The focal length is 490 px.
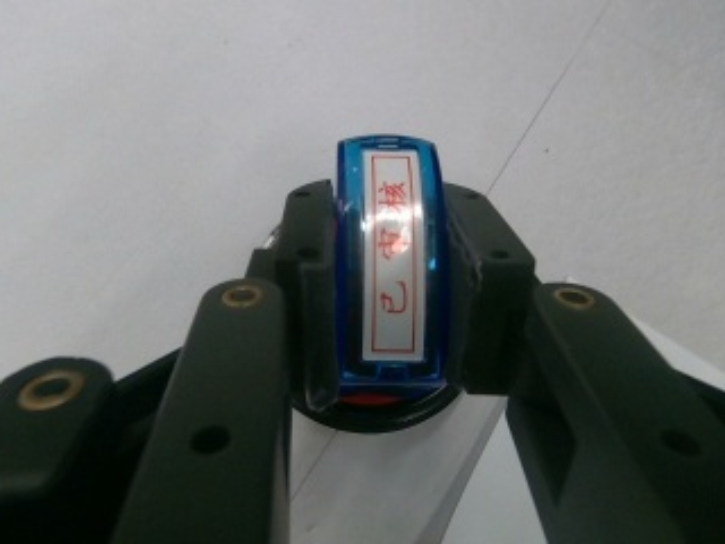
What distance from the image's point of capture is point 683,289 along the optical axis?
16.4 cm

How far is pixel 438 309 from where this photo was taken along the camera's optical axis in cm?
10.0

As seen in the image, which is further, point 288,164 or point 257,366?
point 288,164

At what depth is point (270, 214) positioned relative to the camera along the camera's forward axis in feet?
0.507

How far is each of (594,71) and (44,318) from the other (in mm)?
205

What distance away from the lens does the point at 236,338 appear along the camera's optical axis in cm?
6.9

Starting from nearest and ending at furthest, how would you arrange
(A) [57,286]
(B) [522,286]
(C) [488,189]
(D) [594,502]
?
(D) [594,502], (B) [522,286], (A) [57,286], (C) [488,189]

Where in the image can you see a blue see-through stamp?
[390, 261]

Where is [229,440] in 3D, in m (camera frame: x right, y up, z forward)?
(-0.015, -0.018, 0.053)

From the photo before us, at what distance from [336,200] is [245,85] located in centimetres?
8.5

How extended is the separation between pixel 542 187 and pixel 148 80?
0.139 meters

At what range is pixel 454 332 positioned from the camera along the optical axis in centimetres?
9.7

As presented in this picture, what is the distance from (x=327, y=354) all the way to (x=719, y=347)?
0.138 metres

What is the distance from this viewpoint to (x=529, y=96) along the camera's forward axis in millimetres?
180

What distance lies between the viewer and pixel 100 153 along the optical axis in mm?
154

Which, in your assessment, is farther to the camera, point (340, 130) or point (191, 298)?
point (340, 130)

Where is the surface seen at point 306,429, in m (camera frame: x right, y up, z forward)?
(-0.016, -0.044, 0.137)

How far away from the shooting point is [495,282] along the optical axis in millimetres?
85
